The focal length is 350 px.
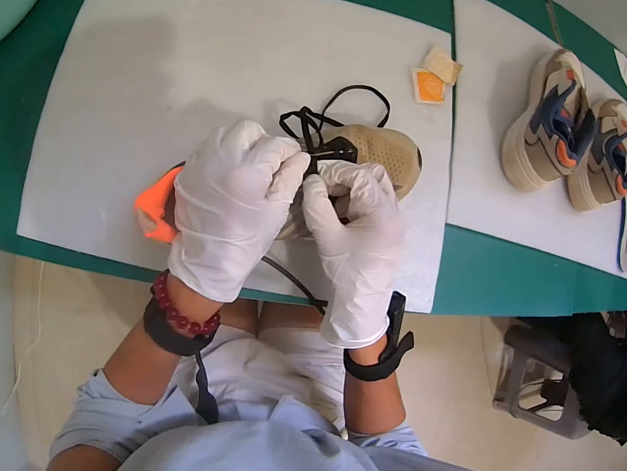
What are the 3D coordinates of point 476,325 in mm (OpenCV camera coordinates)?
(623, 340, 1197)

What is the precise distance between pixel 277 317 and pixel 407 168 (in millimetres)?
377

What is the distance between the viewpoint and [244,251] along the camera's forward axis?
24.0cm

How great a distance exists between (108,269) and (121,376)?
13.9 centimetres

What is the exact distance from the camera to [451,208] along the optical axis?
405 millimetres

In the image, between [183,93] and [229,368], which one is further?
[229,368]

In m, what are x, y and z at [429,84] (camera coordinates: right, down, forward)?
(0.152, -0.185, 0.397)

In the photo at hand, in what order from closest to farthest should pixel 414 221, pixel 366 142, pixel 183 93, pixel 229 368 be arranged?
1. pixel 366 142
2. pixel 183 93
3. pixel 414 221
4. pixel 229 368

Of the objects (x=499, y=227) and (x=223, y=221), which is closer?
(x=223, y=221)

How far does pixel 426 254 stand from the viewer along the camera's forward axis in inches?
15.73

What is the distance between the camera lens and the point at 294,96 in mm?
372

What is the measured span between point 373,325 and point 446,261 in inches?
6.13

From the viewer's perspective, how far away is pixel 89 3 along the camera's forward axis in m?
0.324

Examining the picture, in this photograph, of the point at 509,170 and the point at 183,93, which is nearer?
the point at 183,93

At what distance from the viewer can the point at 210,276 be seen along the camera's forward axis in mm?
239

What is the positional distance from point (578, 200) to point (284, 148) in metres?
0.461

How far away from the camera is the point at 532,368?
50.53 inches

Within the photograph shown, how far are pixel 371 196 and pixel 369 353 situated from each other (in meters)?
0.146

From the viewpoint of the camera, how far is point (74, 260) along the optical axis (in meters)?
0.339

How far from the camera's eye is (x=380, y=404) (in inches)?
12.95

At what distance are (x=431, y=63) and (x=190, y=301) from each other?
39.3 cm

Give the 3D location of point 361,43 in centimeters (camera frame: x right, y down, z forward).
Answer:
(6.7, -23.5, 38.7)

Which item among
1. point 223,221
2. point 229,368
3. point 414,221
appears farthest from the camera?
point 229,368
